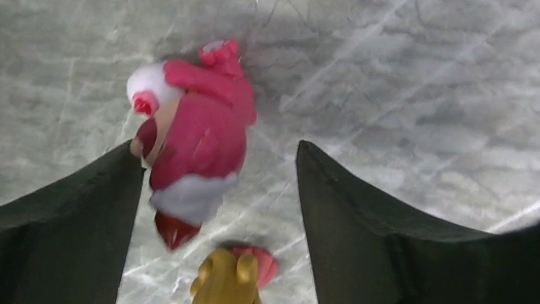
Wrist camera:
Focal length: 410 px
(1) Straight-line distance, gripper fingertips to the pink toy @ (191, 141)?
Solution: roughly 36mm
